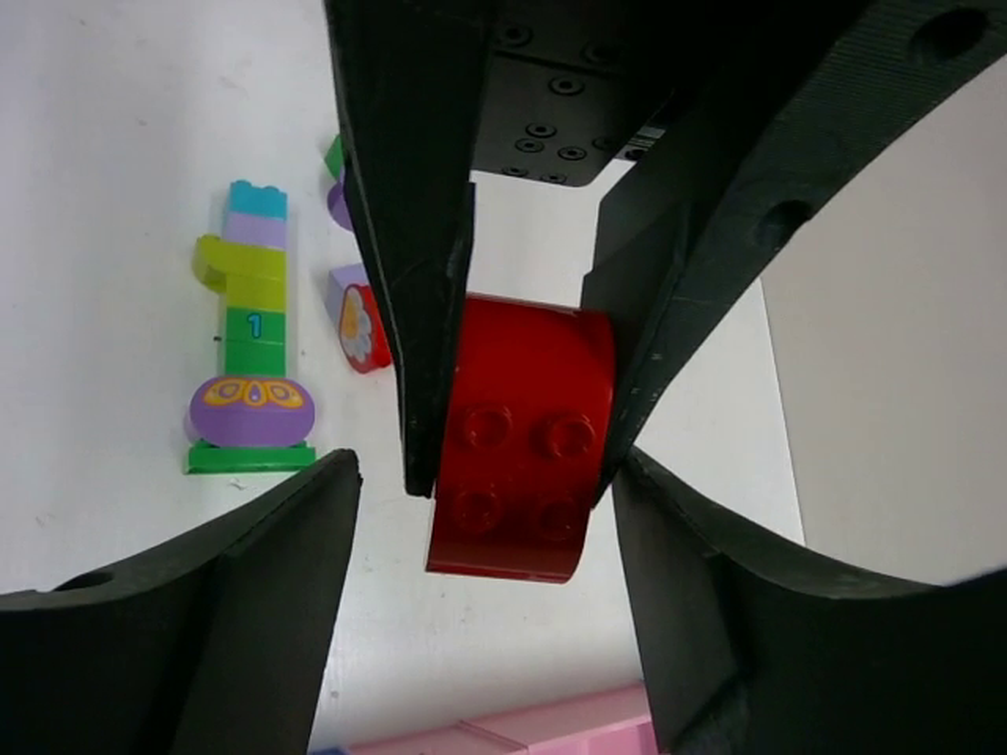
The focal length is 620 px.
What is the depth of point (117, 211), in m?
0.345
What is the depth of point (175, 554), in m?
0.085
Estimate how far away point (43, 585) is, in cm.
28.8
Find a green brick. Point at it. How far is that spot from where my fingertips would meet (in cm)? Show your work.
Where the fingertips would meet: at (484, 462), depth ≈ 14.9 cm
Green brick: at (246, 357), depth ≈ 33.3 cm
Ahead = object depth - fingertip depth = 33.3 - 14.9 = 18.4 cm
Right of the fingertips ≈ -13.5 cm
Down from the fingertips ≈ -3.2 cm
Distance = √(ahead² + right² + down²) = √(18.4² + (-13.5)² + (-3.2)²) = 23.0 cm
